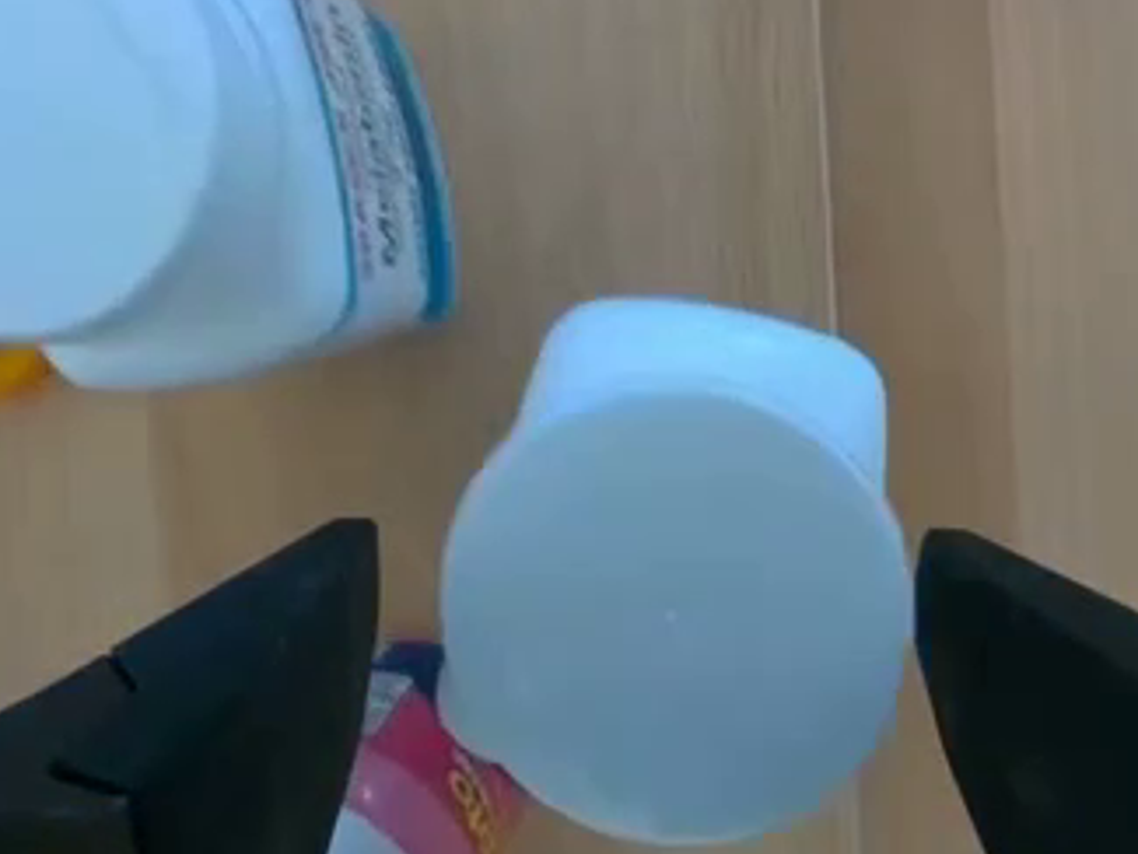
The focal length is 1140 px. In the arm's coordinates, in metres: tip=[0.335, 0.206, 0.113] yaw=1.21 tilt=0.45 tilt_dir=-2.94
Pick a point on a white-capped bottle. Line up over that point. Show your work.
White-capped bottle: pixel (681, 600)
Spot straight below the gripper: (653, 578)
Gap right in the image ≈ 0.005 m
Gap up in the image ≈ 0.001 m
Image right, in the arm's axes = (cos(yaw), sin(yaw)) = (cos(1.21), sin(1.21)) = (0.353, 0.936)
Image up, in the arm's axes = (-sin(yaw), cos(yaw)) = (-0.936, 0.353)
Move = gap right × image right + gap up × image up = 0.005 × (0.353, 0.936) + 0.001 × (-0.936, 0.353) = (0.001, 0.005) m
Target = tip + move = (0.335, 0.206) + (0.001, 0.005) = (0.336, 0.211) m
Length of the move = √(0.001² + 0.005²) = 0.005 m
Lined up before moving (within 0.02 m)? 0.005 < 0.02, so yes
